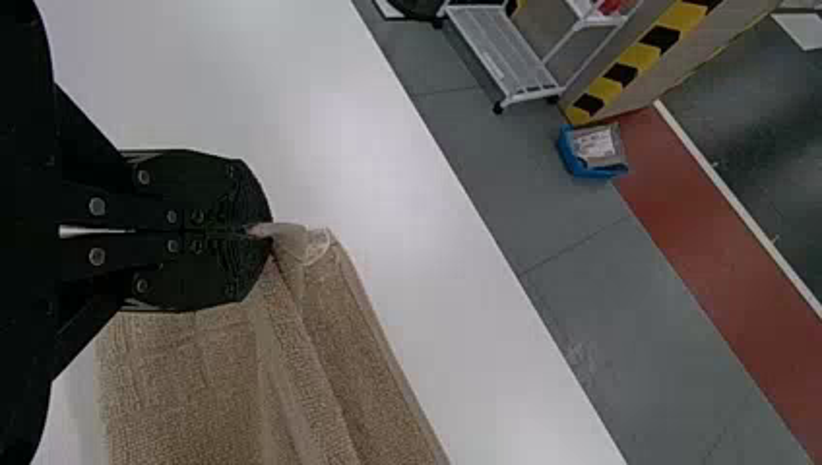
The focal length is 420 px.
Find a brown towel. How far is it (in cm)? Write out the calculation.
Location: (254, 382)
Opposite edges: (97, 345), (386, 345)
Size in pixels = 386 - 97 = 289 px
Actual size ≈ 17.2 cm
Distance = focal length · actual size / size in pixels = 420 · 17.2 / 289 = 25.0 cm
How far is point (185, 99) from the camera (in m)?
0.326
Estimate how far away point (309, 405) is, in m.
0.257
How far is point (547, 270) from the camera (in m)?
1.499
